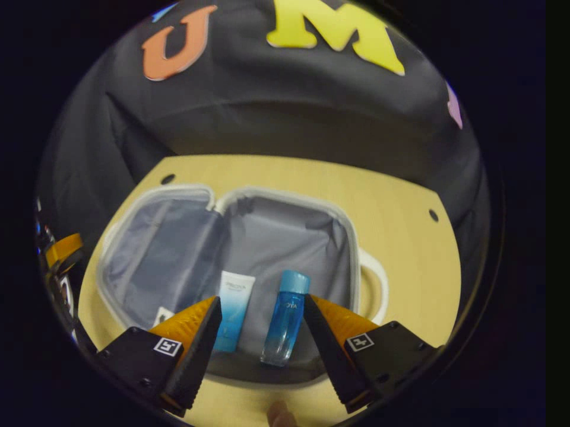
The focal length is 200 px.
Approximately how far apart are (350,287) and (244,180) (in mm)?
372

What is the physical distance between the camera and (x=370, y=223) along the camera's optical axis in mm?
373

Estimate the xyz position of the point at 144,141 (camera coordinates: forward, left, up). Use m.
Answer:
(0.587, 0.601, 0.371)

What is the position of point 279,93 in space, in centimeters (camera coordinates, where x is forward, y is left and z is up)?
(38.1, 0.1, 34.5)

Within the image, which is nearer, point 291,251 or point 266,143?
point 291,251

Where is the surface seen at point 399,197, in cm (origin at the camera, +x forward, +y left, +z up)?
(44.3, -31.6, 5.1)

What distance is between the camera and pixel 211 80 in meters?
0.373

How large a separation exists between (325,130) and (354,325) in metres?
0.484

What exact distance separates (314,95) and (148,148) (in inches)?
28.60

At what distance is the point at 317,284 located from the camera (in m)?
0.272

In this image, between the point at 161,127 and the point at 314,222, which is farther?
the point at 161,127

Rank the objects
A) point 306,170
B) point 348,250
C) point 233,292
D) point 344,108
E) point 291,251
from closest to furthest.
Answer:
point 233,292
point 348,250
point 291,251
point 344,108
point 306,170

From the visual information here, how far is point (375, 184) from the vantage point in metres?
0.472

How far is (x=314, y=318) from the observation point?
0.113 m

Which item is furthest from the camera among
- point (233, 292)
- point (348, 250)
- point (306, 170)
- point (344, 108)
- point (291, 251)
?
point (306, 170)

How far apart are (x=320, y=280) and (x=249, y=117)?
493 mm

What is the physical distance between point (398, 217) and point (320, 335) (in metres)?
0.392

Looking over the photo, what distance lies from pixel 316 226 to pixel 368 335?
279 mm

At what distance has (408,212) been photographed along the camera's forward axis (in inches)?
15.90

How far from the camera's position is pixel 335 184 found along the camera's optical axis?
459mm

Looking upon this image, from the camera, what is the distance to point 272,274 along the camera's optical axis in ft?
0.928

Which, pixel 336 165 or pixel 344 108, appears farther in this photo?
pixel 336 165

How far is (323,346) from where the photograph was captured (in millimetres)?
84
